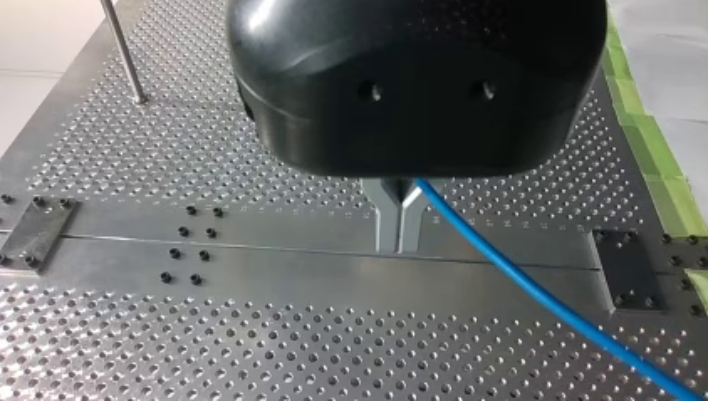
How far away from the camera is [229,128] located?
0.675 metres

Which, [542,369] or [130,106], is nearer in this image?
[542,369]

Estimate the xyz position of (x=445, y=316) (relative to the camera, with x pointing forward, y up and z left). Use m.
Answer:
(0.493, -0.113, -0.089)

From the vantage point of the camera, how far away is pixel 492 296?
50.9 cm

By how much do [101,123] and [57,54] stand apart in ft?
0.797

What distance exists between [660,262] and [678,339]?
3.61 inches

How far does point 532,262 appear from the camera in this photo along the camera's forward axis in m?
0.537

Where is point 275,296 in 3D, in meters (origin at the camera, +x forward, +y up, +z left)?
(0.506, -0.095, 0.078)

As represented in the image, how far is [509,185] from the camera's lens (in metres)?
0.612

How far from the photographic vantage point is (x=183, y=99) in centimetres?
71.4

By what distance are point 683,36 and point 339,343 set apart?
0.805 m

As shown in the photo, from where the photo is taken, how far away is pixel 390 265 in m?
0.532

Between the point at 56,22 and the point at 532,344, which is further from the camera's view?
the point at 56,22

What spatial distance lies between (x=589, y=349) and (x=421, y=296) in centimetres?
16.2

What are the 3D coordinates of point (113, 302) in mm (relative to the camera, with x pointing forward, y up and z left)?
(499, -100, 235)

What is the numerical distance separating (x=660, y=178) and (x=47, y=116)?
2.580 feet

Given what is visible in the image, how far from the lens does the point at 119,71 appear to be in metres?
0.756

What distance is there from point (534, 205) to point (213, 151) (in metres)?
0.395

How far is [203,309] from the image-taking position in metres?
0.496

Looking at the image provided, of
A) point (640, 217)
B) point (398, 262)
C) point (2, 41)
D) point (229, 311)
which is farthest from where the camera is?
point (2, 41)

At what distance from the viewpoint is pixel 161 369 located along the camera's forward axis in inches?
17.88

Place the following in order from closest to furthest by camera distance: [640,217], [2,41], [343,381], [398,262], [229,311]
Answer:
1. [343,381]
2. [229,311]
3. [398,262]
4. [640,217]
5. [2,41]
